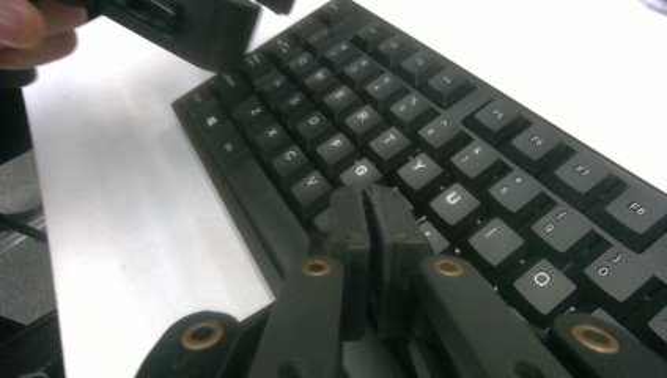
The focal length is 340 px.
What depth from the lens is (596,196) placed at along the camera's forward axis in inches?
4.54

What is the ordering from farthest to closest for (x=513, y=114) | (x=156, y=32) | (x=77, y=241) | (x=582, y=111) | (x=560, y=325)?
1. (x=77, y=241)
2. (x=582, y=111)
3. (x=513, y=114)
4. (x=156, y=32)
5. (x=560, y=325)

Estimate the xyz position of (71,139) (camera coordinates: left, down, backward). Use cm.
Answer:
(17.4, -3.4, -22.6)

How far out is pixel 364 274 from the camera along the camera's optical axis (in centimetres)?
7.7

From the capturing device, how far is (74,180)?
0.673ft

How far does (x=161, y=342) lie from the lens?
0.055m

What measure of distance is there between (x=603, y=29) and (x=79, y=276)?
30.0 cm

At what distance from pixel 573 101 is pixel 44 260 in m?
1.311

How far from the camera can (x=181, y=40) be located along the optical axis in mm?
98

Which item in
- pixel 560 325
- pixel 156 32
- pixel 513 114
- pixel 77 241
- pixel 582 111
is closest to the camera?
pixel 560 325

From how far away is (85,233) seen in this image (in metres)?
0.182

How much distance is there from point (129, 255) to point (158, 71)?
0.142 meters

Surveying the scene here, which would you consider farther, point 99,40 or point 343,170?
point 99,40

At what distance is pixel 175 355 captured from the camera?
53 millimetres

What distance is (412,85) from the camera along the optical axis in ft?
0.530

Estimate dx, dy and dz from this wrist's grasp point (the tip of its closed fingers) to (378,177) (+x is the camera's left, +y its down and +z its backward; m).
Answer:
(-0.009, -0.013, -0.025)

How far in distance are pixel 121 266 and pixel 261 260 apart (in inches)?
3.18

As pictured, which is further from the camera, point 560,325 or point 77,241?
point 77,241

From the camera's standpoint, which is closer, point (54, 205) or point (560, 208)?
point (560, 208)

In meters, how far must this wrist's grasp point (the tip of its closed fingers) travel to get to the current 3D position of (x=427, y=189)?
0.034

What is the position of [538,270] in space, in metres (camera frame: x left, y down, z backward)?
(-0.065, 0.025, -0.107)

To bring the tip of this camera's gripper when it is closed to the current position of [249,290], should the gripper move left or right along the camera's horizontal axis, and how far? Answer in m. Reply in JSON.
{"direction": "left", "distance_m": 0.045}

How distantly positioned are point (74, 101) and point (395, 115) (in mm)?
238

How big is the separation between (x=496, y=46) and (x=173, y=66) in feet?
0.697

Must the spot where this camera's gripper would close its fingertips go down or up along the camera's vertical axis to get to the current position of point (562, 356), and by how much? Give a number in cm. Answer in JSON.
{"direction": "down", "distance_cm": 1.8}

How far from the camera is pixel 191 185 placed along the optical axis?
18.4 cm

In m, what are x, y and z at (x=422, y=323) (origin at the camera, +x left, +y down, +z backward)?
(-0.018, 0.027, -0.069)
